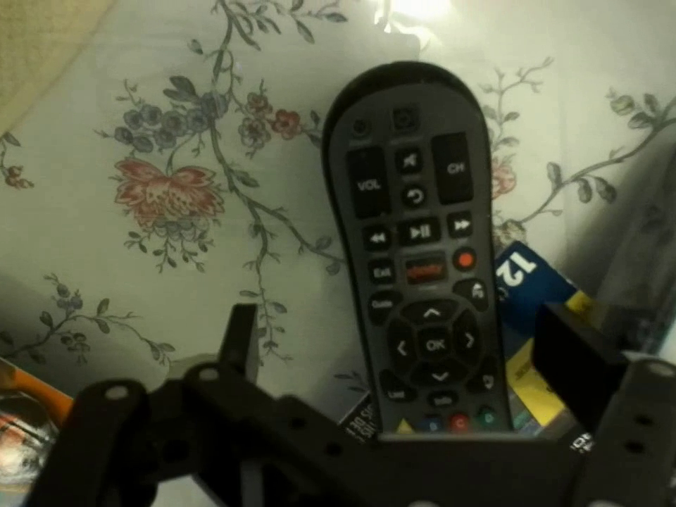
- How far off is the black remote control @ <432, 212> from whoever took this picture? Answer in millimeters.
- Estimated at 157mm.
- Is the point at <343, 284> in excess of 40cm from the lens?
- No
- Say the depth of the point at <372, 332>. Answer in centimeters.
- Roughly 17.2cm from the viewpoint.
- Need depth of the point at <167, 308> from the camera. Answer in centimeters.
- The point at <167, 308> sits about 20.0cm away.
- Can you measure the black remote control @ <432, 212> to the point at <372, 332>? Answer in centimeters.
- That's roughly 4.4cm.
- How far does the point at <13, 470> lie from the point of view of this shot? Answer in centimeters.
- 18.9cm, roughly.
